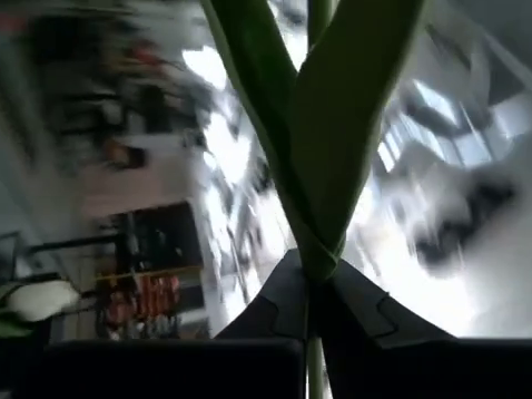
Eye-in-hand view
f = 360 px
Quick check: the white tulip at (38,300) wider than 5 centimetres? No.
